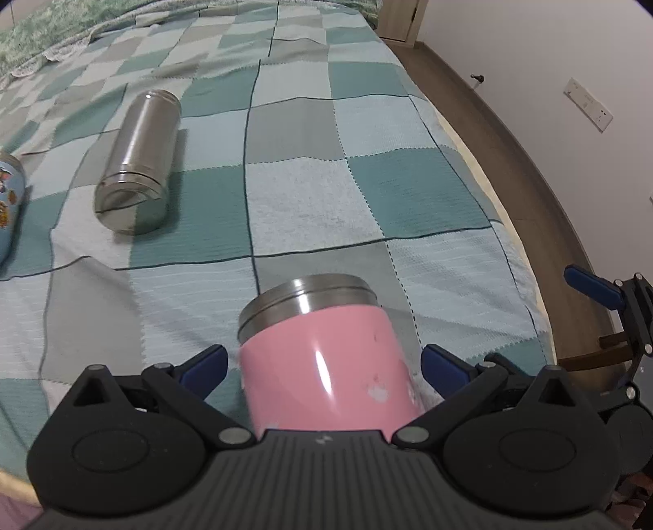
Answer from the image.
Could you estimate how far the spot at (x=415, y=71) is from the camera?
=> 153.2 cm.
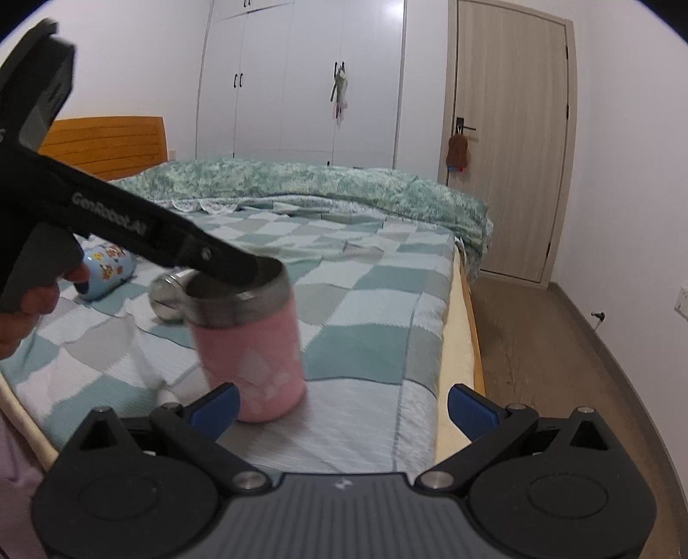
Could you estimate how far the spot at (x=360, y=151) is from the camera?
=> 202.1 cm.
